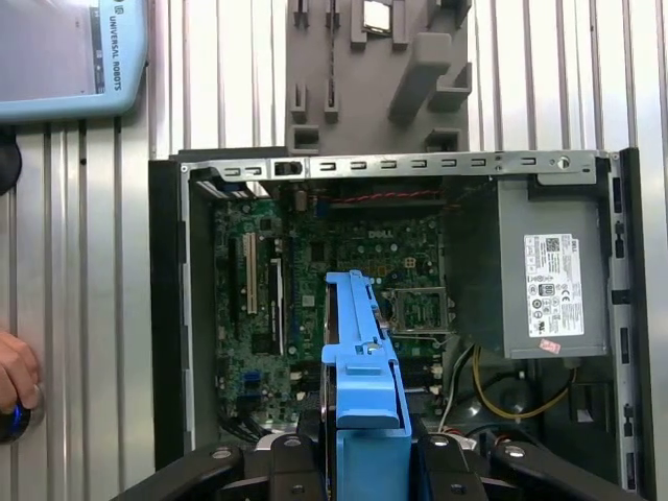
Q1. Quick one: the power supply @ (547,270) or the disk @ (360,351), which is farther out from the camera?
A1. The more distant is the power supply.

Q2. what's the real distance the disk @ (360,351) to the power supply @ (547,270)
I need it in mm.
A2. 218 mm

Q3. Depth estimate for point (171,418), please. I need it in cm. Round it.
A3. About 29 cm from the camera.

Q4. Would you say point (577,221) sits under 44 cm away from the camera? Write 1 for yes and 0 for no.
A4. 1

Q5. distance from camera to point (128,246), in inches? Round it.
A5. It's about 18 in away.

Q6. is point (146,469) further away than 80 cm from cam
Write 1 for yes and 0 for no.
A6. 0

